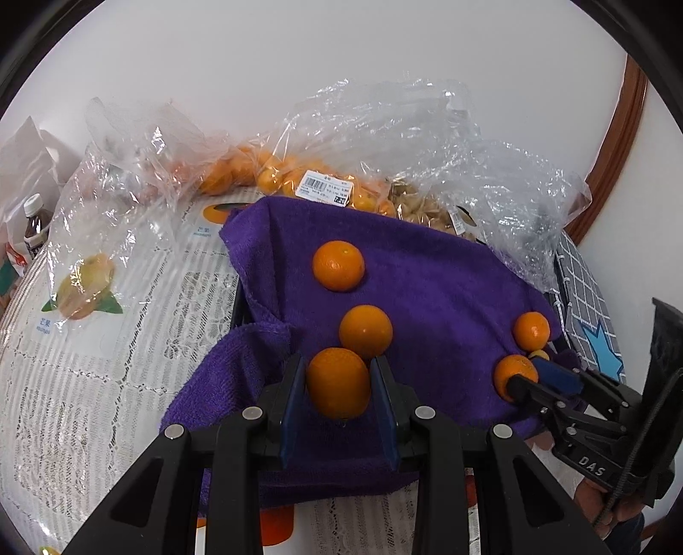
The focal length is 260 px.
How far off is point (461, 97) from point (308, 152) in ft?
0.89

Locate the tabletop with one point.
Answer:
(86, 384)

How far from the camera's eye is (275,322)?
0.15m

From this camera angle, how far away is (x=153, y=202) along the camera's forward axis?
0.570 feet

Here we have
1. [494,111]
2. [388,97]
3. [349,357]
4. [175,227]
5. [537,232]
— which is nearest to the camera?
[349,357]

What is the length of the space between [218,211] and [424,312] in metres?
0.22

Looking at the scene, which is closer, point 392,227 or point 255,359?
point 255,359

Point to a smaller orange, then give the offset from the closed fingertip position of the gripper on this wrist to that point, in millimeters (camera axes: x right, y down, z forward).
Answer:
[339,383], offset (1, 3, -20)

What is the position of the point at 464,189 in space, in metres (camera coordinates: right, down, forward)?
(0.164, -0.138, 0.292)

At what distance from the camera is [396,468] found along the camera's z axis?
0.07m

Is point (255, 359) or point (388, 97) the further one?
point (388, 97)

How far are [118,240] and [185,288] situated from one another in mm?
84

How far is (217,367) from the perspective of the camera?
10.6cm

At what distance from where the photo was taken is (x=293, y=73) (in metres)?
0.25

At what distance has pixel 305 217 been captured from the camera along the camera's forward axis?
8.71 inches

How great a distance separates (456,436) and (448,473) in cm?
1.6

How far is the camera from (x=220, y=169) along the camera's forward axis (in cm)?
24.4

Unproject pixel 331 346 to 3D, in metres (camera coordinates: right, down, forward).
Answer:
(-0.004, 0.033, 0.171)

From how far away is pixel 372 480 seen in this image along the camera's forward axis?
0.329 feet
